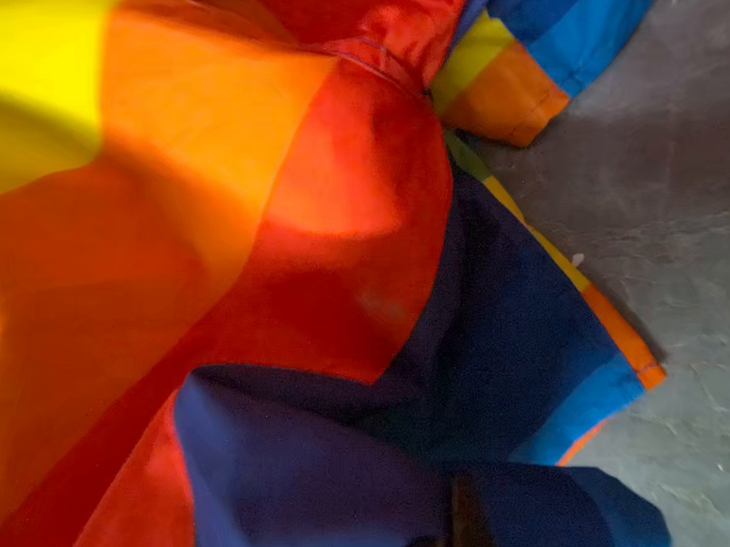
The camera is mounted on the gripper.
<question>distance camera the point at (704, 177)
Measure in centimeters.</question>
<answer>Roughly 17.4 centimeters</answer>
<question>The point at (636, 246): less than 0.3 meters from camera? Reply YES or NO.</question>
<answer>YES</answer>
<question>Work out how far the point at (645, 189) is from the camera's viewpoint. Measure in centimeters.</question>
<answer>Roughly 18.6 centimeters</answer>
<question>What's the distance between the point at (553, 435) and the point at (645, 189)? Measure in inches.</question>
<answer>Roughly 4.8 inches</answer>
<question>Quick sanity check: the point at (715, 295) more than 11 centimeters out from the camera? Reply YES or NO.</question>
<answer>YES</answer>
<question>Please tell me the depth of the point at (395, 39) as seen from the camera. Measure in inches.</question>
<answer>Roughly 6.7 inches</answer>
